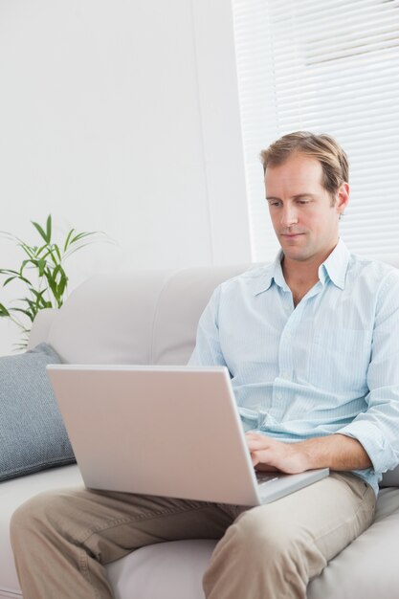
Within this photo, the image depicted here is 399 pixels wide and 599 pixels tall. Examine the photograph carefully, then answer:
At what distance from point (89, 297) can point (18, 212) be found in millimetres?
1597

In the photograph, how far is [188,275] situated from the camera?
2.53 metres

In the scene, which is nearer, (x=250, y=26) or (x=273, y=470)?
(x=273, y=470)

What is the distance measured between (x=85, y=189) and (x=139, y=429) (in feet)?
8.25

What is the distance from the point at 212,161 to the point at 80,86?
812mm

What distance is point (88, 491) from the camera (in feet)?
5.69

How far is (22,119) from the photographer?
161 inches

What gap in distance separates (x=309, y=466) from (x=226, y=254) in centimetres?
189

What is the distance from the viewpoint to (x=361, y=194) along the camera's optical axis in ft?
10.4

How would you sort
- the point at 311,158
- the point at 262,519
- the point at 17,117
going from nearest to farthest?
the point at 262,519 → the point at 311,158 → the point at 17,117

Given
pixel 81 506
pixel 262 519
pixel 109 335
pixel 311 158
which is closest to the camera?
pixel 262 519

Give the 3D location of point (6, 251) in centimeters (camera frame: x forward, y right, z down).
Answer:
(425, -96, -24)

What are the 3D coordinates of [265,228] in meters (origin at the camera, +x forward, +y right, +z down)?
(3.39, 0.26, -0.28)

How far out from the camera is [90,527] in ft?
5.51

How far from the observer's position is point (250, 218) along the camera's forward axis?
3416 mm

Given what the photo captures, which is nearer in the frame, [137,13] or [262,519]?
[262,519]

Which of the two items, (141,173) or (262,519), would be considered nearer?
(262,519)

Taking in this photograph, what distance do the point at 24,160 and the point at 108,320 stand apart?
5.81 ft

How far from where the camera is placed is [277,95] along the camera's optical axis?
3326 millimetres

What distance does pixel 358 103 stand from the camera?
3.13 m

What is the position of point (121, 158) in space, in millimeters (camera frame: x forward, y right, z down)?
(3725, -339, -617)

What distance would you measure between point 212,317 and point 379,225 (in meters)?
1.22

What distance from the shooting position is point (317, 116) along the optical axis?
3.23 m
